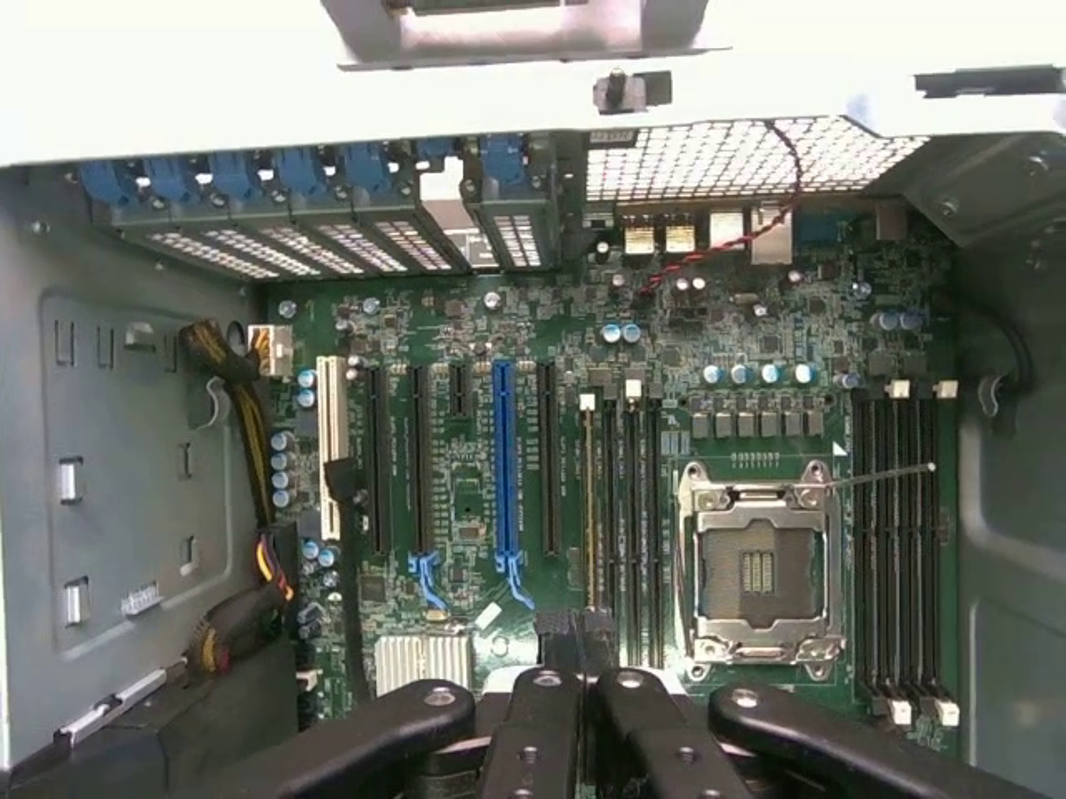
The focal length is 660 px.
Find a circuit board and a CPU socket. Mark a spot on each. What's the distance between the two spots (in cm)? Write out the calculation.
Circuit board: at (527, 415), depth: about 31.2 cm
CPU socket: at (763, 590), depth: about 30.4 cm
Gap in the image plane: about 13.7 cm
Depth gap = 31.2 - 30.4 = 0.8 cm
Total distance = sqrt(gap in the image plane^2 + depth gap^2) = sqrt(13.7^2 + 0.8^2) = 13.7 cm
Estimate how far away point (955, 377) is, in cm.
29.9
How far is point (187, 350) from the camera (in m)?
0.258
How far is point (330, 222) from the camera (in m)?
0.217
